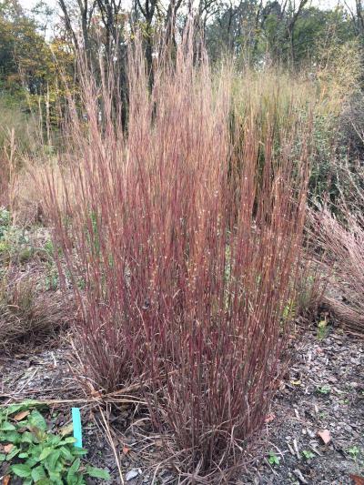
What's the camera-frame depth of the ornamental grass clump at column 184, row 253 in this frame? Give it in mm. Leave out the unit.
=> 1559
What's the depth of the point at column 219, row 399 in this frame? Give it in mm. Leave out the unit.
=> 1497
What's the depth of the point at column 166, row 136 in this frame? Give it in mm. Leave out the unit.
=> 1559
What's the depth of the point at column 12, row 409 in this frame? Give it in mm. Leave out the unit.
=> 1735
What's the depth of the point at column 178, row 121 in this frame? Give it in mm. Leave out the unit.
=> 1518
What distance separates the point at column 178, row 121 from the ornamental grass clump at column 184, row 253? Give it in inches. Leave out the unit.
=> 13.9
